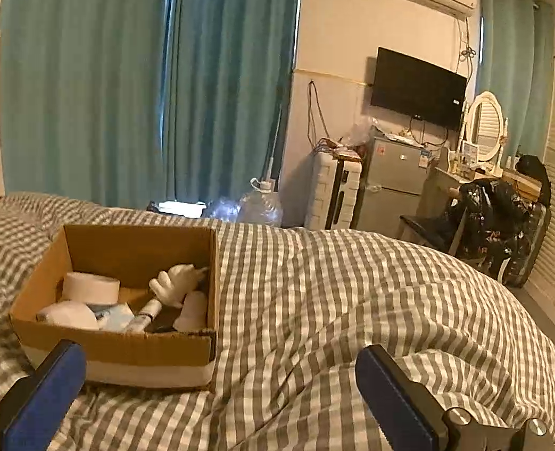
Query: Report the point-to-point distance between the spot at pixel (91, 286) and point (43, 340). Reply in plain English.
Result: The real-world distance between the spot at pixel (91, 286) and point (43, 340) is approximately 11.1 cm.
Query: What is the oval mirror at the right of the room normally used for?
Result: Looking at your reflection
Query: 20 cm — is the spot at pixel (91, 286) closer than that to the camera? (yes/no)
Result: No
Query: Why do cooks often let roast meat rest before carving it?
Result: Resting helps the meat keep more of its juices when it is cut.
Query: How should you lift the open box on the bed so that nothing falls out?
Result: Keep it level and upright
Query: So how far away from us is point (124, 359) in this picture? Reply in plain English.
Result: From the viewpoint of this photo, point (124, 359) is 24.4 cm away.
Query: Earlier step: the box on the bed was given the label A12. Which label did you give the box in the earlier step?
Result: A12
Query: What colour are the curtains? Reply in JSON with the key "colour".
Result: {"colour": "teal"}
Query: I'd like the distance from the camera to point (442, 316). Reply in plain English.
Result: The z-distance from the camera to point (442, 316) is 27.7 cm.
